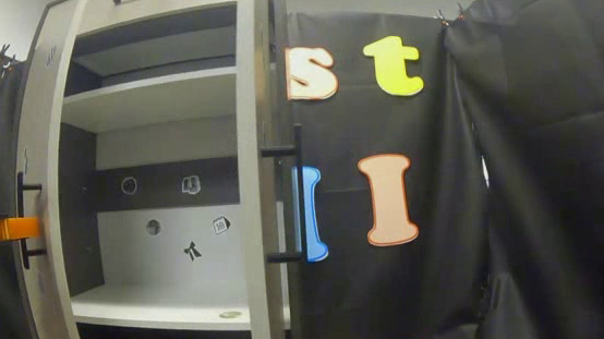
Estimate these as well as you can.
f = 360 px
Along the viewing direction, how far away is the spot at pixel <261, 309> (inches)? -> 8.6
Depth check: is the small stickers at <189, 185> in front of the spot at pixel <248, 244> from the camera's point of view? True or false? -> false
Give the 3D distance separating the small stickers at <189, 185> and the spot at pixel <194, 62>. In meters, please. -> 0.300
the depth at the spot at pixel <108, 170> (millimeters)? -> 690
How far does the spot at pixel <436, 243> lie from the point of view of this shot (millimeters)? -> 881
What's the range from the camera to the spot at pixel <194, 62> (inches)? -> 27.5
